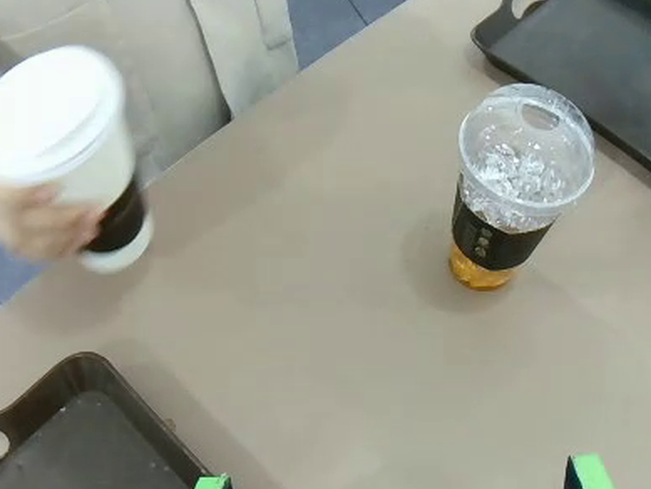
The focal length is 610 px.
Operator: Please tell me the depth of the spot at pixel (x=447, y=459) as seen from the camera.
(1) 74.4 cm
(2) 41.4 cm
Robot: 2
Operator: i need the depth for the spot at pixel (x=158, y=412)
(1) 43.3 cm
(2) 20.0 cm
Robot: 1
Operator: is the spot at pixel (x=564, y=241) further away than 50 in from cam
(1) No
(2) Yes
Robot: 1
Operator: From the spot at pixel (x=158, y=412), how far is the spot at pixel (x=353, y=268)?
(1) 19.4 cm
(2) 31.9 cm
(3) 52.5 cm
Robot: 1
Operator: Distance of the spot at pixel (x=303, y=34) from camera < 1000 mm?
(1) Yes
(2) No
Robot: 2
